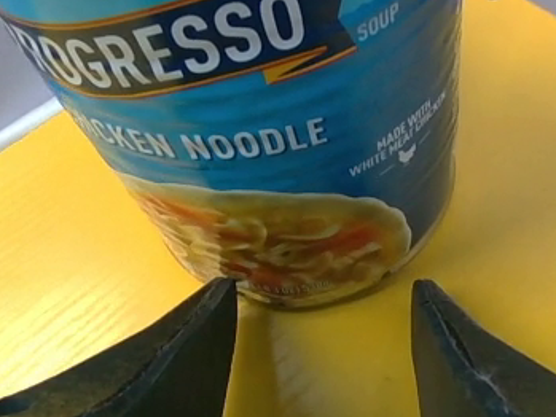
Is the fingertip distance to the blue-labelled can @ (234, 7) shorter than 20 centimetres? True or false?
true
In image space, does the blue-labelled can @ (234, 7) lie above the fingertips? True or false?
true
